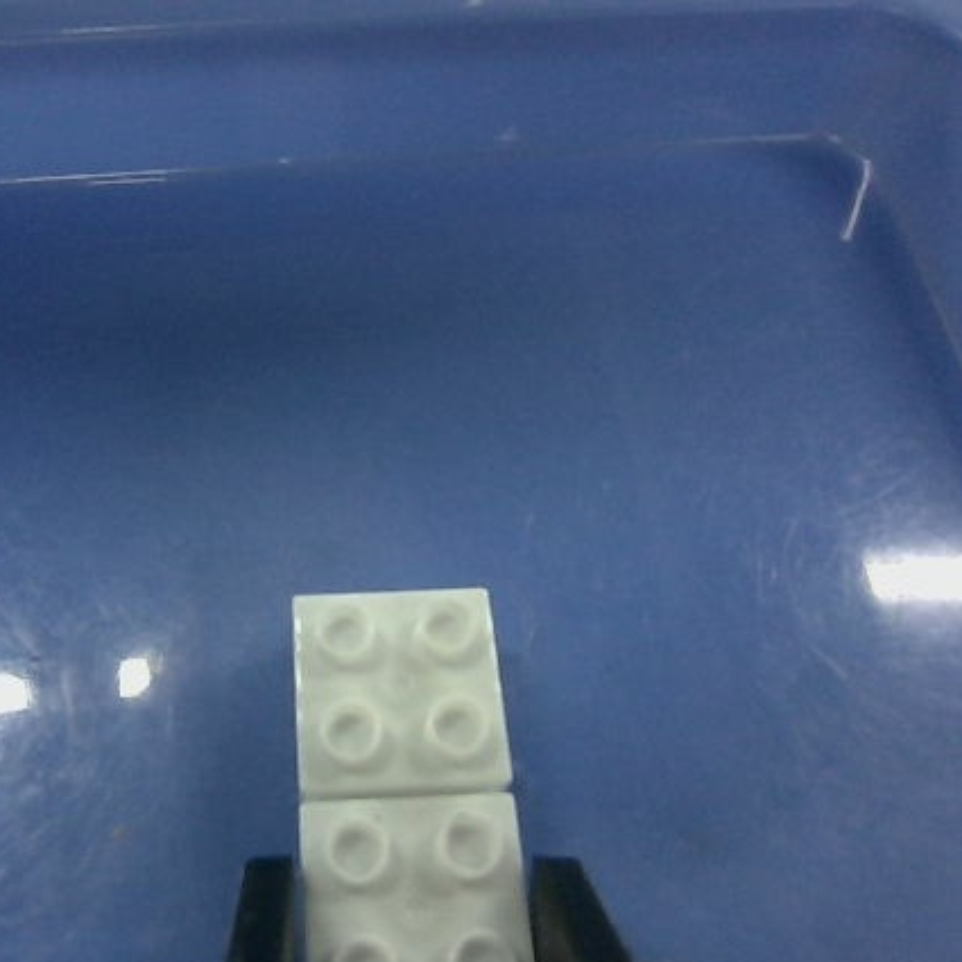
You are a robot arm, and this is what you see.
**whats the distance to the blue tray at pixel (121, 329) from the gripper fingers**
0.131 m

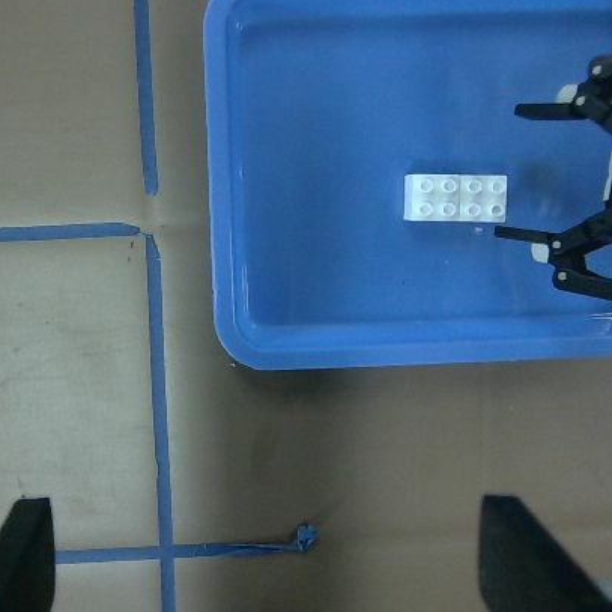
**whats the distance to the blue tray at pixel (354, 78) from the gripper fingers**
0.385 m

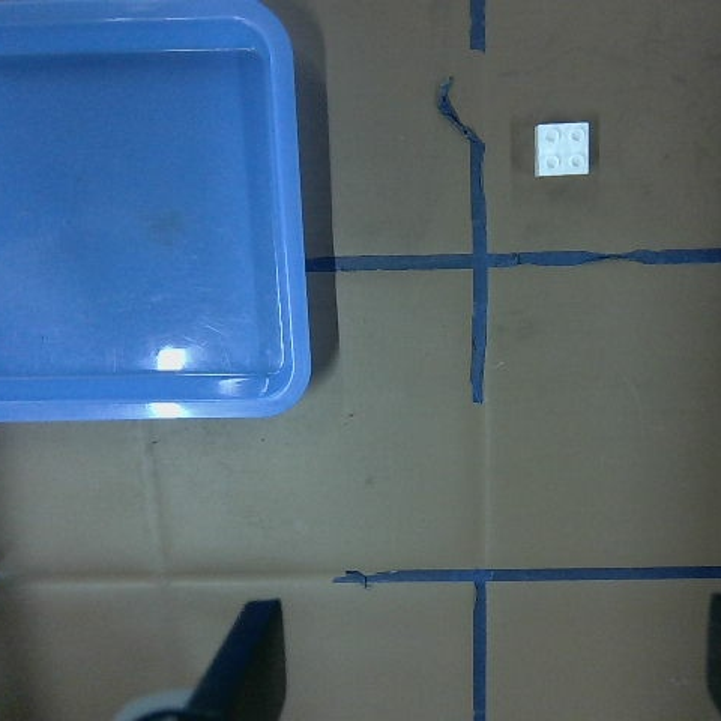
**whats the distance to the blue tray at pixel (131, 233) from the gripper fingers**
0.415 m

